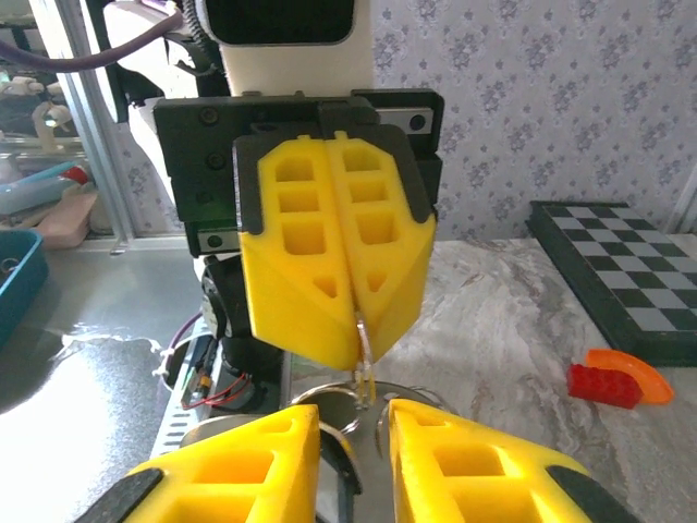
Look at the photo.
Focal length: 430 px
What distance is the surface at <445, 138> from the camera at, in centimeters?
Roughly 69.3 cm

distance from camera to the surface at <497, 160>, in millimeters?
Roughly 720 mm

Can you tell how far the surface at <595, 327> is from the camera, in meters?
Roughly 0.553 m

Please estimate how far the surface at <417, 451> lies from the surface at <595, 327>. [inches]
Roughly 22.7 in

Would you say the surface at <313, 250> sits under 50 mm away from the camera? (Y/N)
N

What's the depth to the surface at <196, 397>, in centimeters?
Roughly 45.7 cm

